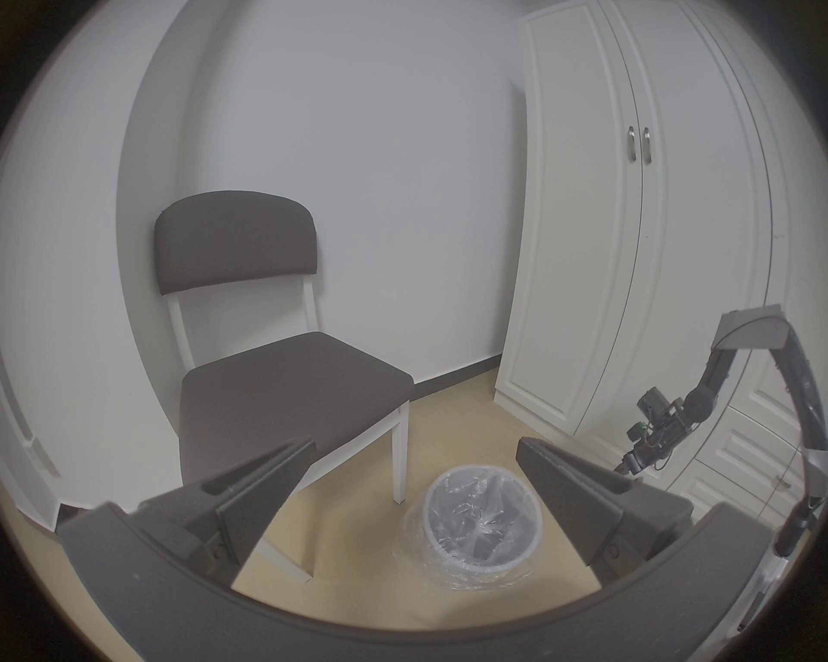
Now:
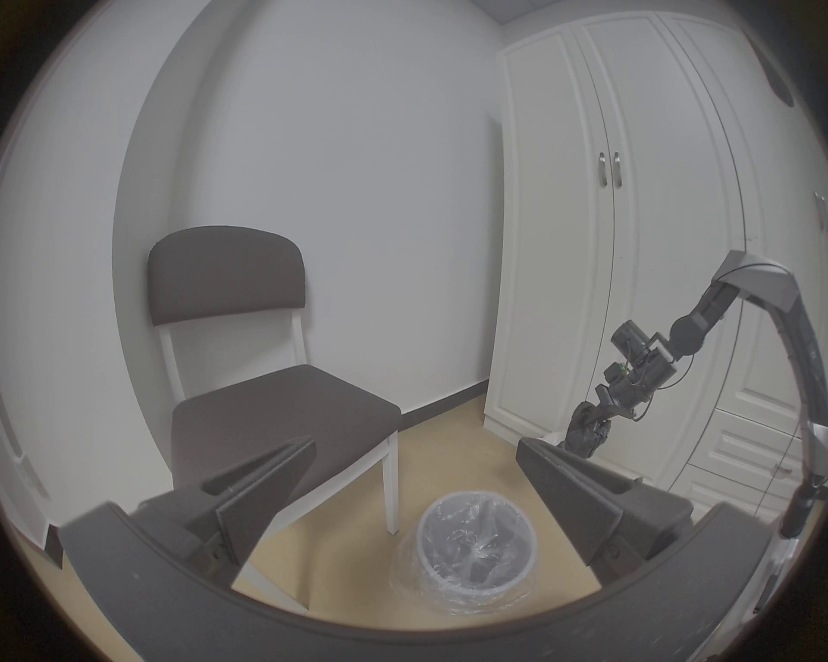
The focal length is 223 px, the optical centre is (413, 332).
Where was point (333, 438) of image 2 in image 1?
[343, 406]
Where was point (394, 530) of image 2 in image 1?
[401, 499]
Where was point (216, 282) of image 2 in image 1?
[225, 248]
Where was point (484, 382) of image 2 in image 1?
[497, 356]
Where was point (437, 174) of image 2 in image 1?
[457, 138]
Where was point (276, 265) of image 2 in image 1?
[287, 229]
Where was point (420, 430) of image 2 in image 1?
[430, 401]
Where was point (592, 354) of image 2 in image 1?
[609, 338]
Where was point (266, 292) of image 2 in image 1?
[277, 257]
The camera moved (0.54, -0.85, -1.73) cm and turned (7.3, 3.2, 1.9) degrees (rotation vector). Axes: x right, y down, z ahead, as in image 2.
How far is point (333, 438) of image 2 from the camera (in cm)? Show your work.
Same point in image 1: (343, 406)
Lens distortion: too large to triangulate
Estimated depth ≈ 31.5 cm
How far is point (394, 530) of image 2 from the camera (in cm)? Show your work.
Same point in image 1: (401, 499)
Lens distortion: too large to triangulate
Estimated depth ≈ 49.0 cm
